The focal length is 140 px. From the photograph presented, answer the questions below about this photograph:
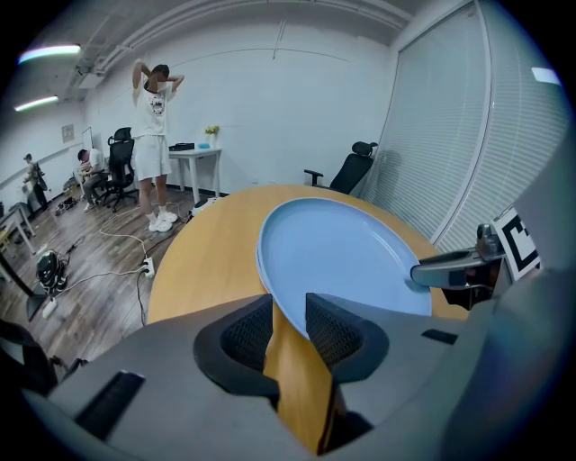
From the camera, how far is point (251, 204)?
0.45m

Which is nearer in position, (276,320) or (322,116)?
(276,320)

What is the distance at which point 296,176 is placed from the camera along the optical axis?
1.86 meters

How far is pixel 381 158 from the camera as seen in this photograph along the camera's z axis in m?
1.21

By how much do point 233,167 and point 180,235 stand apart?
1919 mm

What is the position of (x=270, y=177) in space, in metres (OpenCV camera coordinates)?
(-0.273, -0.734, 1.903)

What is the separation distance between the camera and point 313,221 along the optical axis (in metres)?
0.19

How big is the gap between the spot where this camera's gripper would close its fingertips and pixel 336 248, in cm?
8.7

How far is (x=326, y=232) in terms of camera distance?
0.602 ft

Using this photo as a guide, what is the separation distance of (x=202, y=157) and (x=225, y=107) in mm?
779

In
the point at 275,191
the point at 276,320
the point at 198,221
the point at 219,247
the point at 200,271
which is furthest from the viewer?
the point at 275,191

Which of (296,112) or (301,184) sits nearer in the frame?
(296,112)

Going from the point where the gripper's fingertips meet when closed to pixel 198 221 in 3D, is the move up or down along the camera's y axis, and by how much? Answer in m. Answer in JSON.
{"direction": "up", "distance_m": 0.071}

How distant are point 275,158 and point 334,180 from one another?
838mm

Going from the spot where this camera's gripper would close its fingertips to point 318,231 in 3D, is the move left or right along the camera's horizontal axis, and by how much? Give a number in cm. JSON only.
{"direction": "right", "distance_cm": 3.1}

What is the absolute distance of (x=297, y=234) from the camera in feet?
0.55

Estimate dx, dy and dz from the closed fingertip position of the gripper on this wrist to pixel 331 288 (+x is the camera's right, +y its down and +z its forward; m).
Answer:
(0.040, 0.014, 0.033)

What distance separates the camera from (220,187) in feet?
6.72

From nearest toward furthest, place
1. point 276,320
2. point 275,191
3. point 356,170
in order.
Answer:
point 276,320 < point 275,191 < point 356,170

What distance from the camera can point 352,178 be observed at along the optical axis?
4.247ft

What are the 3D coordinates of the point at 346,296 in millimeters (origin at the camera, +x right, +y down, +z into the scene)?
(66, 78, 140)

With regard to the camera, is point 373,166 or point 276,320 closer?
point 276,320

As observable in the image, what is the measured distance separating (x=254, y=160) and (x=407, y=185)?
180.8cm

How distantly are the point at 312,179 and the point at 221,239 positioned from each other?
1627 millimetres

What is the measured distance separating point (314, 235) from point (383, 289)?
0.377 ft

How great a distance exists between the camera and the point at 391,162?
3.409ft

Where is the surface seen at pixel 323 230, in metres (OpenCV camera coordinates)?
(0.047, 0.004, 0.184)
